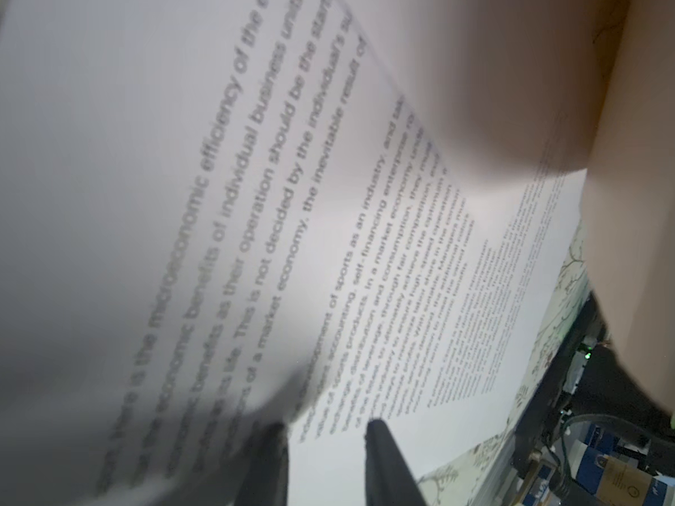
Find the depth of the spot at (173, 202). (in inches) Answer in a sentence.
The distance between the camera and the spot at (173, 202) comes out to 2 inches.
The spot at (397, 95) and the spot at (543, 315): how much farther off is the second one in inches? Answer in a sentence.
The difference in camera distance, the spot at (543, 315) minus the spot at (397, 95), is 7 inches.
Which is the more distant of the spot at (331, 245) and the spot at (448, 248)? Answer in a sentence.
Comparing the spot at (448, 248) and the spot at (331, 245), the more distant object is the spot at (448, 248).
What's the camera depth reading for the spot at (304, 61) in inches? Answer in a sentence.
The distance from the camera to the spot at (304, 61) is 3 inches.
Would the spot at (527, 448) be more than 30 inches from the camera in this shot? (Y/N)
N.
